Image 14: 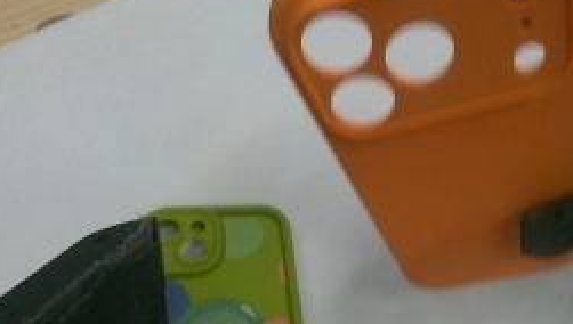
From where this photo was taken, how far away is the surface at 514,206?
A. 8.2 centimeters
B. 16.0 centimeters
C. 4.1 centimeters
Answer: B
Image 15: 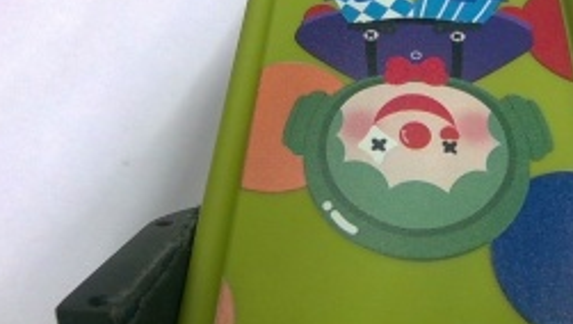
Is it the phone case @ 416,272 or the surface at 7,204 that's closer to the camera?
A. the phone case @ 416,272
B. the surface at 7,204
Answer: A
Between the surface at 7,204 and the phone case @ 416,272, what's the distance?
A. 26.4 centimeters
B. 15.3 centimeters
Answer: B
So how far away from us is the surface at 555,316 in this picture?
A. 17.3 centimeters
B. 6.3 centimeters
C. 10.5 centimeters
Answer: B
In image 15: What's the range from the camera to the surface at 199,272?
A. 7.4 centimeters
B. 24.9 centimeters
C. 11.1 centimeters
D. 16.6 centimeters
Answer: A
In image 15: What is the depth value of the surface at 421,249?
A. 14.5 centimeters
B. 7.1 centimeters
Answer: B
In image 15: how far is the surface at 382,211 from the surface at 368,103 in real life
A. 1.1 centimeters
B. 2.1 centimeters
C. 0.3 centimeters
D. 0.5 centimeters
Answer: B
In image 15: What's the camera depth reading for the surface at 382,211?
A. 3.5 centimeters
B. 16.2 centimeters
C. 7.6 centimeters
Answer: C
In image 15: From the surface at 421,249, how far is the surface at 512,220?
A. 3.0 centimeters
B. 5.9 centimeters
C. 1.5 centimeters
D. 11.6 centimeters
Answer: C
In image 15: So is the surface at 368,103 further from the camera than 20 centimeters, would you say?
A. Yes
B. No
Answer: B
